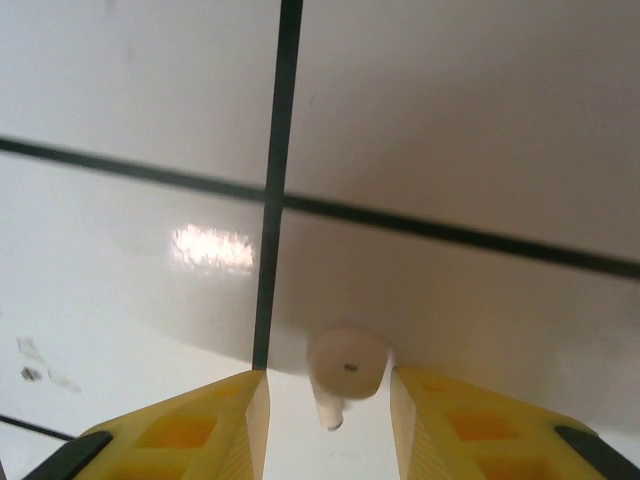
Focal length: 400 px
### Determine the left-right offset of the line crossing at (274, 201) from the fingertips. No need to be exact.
Probably 1 cm left.

